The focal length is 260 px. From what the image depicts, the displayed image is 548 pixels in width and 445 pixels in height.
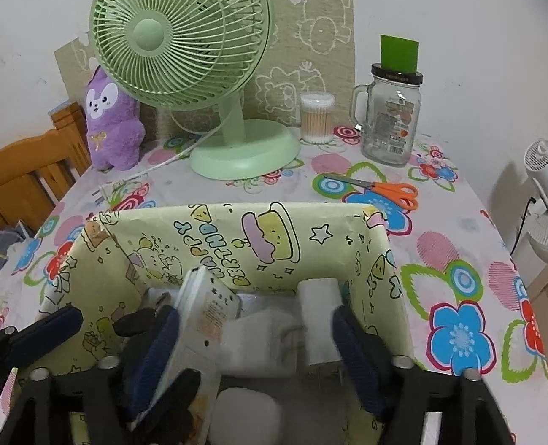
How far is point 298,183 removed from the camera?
1.072 ft

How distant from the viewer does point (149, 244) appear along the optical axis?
0.169m

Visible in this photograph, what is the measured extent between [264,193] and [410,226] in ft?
0.576

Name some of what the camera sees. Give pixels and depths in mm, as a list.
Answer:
- rounded white case (246, 422): 113 mm
- white charger (257, 343): 140 mm
- box (290, 249): 163 mm
- flat white pack (202, 316): 152 mm

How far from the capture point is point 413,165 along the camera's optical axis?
1.147 ft

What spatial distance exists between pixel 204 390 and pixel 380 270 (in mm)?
121

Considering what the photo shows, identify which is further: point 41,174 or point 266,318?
point 41,174

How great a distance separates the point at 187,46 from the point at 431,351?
0.334 metres

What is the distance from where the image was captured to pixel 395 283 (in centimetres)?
10.6

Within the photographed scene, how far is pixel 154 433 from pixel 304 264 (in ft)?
0.438

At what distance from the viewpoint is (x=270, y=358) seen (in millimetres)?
131

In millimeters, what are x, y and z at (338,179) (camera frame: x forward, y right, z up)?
(328, 84, 56)

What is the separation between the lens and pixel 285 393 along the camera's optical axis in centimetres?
15.0

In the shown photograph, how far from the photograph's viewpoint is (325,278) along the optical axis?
0.162 meters

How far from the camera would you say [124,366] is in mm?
61

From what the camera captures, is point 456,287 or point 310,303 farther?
point 456,287

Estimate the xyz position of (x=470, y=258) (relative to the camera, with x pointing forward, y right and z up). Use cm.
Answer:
(22.2, 21.5, -3.4)

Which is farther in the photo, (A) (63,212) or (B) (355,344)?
(A) (63,212)
